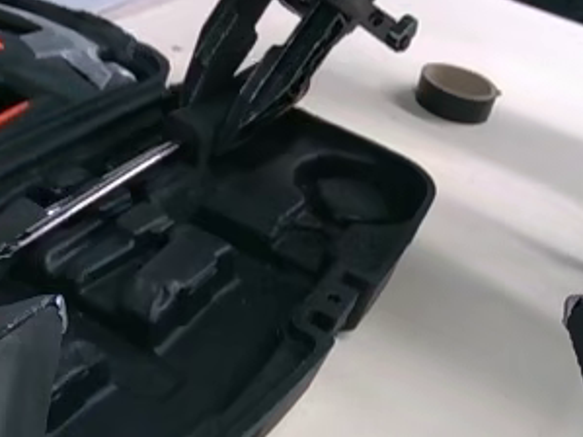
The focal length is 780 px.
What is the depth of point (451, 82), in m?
0.493
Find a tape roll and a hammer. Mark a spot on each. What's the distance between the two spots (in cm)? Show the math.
Tape roll: pixel (459, 94), depth: about 46.0 cm
Hammer: pixel (51, 45), depth: about 37.8 cm
Offset across the image: about 22.2 cm
Depth offset = 46.0 - 37.8 = 8.2 cm
Total distance = sqrt(offset across the image^2 + depth offset^2) = sqrt(22.2^2 + 8.2^2) = 23.7 cm
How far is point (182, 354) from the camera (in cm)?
25.0
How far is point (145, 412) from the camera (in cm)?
22.7
